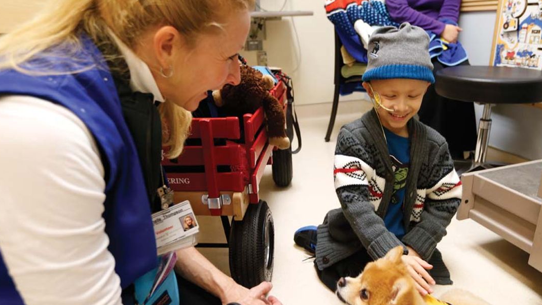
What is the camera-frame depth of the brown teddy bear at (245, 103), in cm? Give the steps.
Edge pixels: (212, 95), (290, 140)
Actual size parallel to the image plane ~ 27.0 cm
Apparent size = sqrt((290 - 212)**2 + (140 - 95)**2) = 90 px
Focal length ~ 380 px
Distance = focal length * actual size / apparent size = 380 * 27.0 / 90 = 114.0 cm
